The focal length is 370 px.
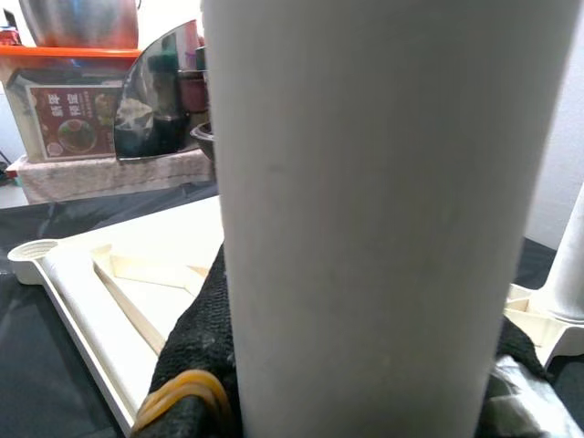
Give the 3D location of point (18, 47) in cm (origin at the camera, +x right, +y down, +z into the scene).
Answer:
(-65.6, -39.8, 88.1)

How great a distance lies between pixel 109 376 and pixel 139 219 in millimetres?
287

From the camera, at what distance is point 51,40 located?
957 millimetres

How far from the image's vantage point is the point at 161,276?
41.0cm

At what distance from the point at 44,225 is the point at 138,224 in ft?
0.69

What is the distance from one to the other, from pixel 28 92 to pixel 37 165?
0.593 ft

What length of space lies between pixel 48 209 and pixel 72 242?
274 millimetres

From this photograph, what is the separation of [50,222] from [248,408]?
2.234 ft

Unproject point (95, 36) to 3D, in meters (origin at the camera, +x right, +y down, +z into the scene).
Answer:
(-0.530, -0.475, 0.982)

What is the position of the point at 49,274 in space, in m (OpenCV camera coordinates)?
(-0.266, 0.065, 0.400)

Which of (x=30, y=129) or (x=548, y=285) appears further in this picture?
(x=30, y=129)

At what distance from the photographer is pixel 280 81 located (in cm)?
4.6

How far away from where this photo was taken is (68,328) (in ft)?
1.15

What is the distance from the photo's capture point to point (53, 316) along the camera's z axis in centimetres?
39.3

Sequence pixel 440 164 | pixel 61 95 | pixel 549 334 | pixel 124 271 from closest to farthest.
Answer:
pixel 440 164, pixel 549 334, pixel 124 271, pixel 61 95

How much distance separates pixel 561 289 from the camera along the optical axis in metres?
0.35

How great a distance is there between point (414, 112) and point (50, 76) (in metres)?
1.13

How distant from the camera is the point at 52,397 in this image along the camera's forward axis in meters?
0.30

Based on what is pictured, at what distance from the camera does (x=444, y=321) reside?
0.178 ft

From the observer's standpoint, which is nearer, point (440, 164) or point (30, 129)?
point (440, 164)

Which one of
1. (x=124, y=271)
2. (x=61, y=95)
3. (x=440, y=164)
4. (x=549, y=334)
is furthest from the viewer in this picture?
(x=61, y=95)

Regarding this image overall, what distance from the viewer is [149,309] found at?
1.178ft

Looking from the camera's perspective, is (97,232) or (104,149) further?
(104,149)
